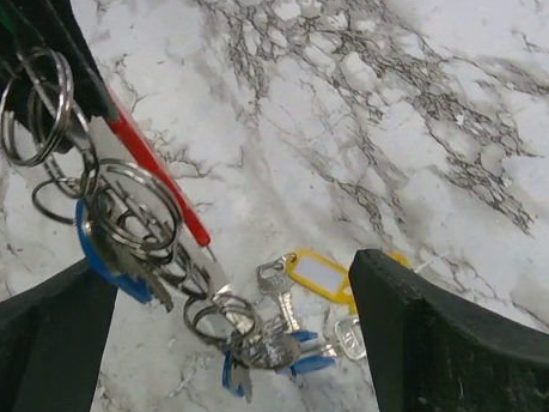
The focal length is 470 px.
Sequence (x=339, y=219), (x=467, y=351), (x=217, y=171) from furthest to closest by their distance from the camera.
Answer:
(x=217, y=171), (x=339, y=219), (x=467, y=351)

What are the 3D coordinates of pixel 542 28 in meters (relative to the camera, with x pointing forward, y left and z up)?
(0.362, -0.204, 0.135)

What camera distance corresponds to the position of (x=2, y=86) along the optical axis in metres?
0.094

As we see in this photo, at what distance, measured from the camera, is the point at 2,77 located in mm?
93

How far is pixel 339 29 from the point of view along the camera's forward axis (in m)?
0.384

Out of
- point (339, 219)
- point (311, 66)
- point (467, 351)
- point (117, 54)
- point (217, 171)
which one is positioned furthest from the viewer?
point (117, 54)

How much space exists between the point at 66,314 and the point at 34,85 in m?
0.050

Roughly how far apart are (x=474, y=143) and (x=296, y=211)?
13.2cm

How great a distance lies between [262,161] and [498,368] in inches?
11.19

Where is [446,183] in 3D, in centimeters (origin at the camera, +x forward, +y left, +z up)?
(31.8, -11.5, 1.5)

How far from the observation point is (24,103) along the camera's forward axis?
0.096 meters

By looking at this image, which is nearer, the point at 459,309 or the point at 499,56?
the point at 459,309

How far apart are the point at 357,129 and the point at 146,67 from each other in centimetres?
18.5

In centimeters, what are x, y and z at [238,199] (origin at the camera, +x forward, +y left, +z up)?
(33.0, 2.5, 0.5)

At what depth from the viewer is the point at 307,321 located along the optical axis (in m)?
0.290

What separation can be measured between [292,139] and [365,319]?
0.733ft

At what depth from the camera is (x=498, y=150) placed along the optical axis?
324mm

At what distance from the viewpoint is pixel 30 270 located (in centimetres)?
32.6

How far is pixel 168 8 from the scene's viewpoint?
418mm

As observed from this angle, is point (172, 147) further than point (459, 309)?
Yes

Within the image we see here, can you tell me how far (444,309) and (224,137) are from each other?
0.277m

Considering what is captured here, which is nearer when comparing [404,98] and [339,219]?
[339,219]

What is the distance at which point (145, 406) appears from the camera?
28.0cm
